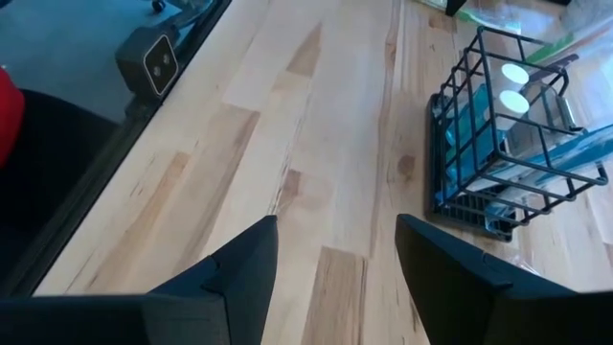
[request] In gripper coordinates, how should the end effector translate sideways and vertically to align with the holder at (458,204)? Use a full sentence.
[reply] Aligning the claw with the holder at (458,204) in the gripper's frame takes 116 millimetres to the right and 65 millimetres down.
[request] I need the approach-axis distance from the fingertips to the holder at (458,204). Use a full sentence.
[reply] Along the tool axis, the holder at (458,204) sits beyond the tool tip by 147 millimetres.
